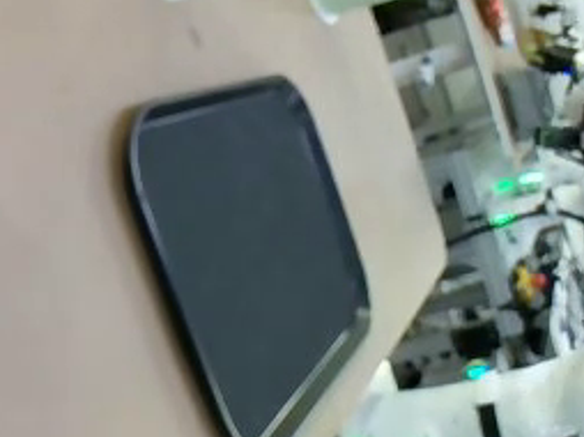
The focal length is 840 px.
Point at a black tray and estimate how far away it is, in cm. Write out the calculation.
Location: (233, 196)
Edges: (198, 95), (309, 410)
Apparent size = √((309 - 198)² + (410 - 95)²) = 334 px
Actual size ≈ 26.1 cm
Depth = focal length × actual size / apparent size = 840 × 26.1 / 334 = 65.6 cm
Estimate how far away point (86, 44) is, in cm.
50.3
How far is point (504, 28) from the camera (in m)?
2.604
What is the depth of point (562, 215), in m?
2.557
